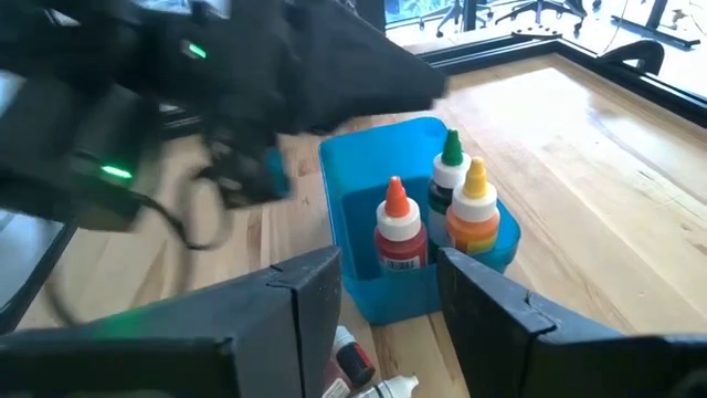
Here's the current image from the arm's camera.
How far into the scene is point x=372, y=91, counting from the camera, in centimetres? Roughly 18.8 centimetres from the viewpoint.
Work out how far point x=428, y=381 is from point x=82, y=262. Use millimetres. approx 374 millimetres
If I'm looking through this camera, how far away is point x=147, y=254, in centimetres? Close to 37.3 centimetres.
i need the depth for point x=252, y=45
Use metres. 0.146 metres from the camera.
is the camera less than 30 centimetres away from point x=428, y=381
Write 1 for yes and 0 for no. 1
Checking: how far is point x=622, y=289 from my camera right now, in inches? It's 10.5 inches away.
